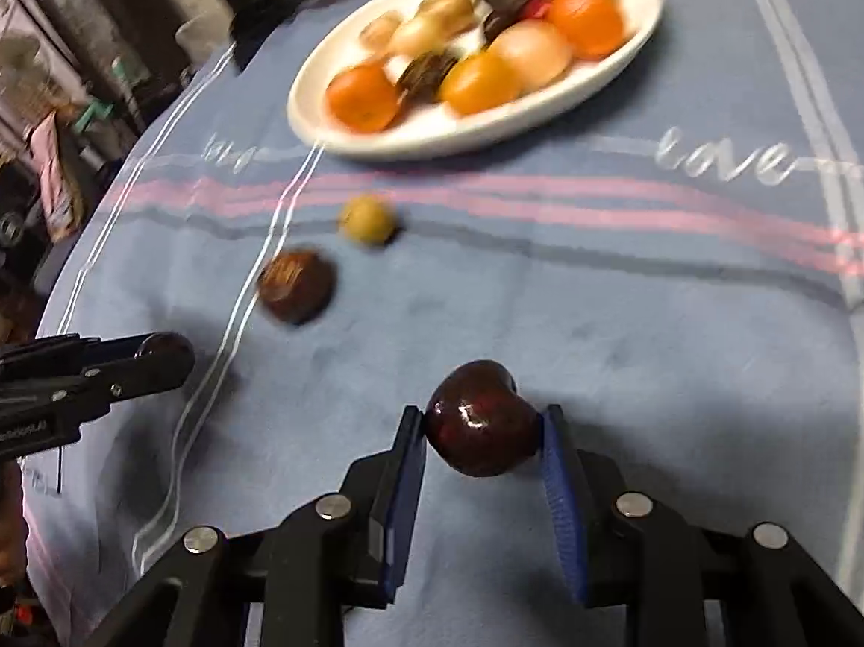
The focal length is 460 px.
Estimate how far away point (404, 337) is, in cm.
19.8
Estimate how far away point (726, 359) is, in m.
0.14
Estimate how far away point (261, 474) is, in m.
0.18
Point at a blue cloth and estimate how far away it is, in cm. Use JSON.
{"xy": [792, 272], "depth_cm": 14.7}
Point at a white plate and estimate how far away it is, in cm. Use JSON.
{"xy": [431, 131], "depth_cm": 20.3}
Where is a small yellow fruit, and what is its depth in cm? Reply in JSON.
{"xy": [369, 221], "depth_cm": 21.2}
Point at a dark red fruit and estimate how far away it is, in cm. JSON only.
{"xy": [481, 427], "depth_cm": 11.6}
